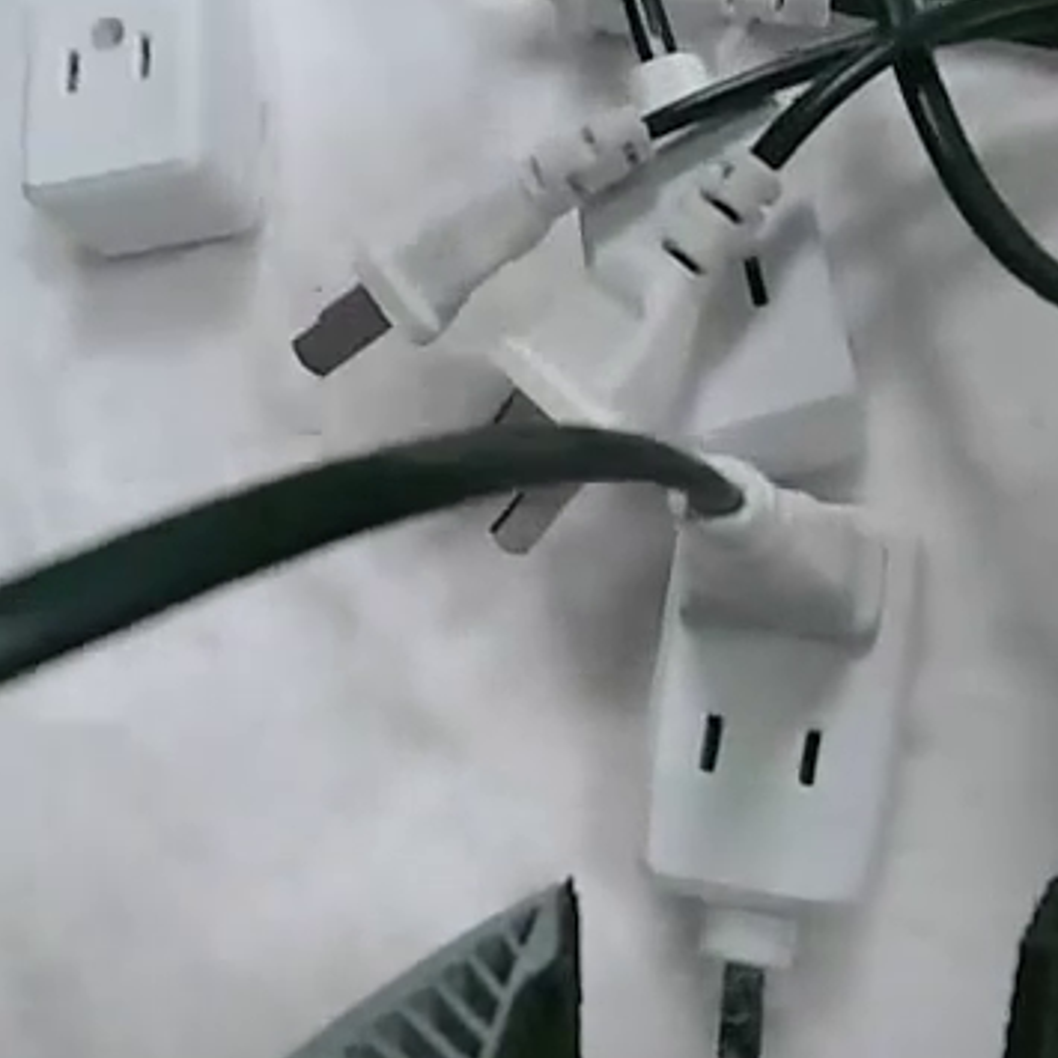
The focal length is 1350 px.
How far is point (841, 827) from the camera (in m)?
0.151
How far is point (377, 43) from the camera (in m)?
0.185
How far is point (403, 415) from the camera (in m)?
0.179
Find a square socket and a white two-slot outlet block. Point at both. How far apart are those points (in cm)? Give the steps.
Square socket: pixel (144, 93), depth ≈ 18.5 cm
White two-slot outlet block: pixel (782, 746), depth ≈ 15.2 cm
Difference in the image plane ≈ 12.0 cm
Depth difference = 18.5 − 15.2 = 3.3 cm
Straight-line distance = √(difference in the image plane² + depth difference²) = √(12.0² + 3.3²) = 12.4 cm
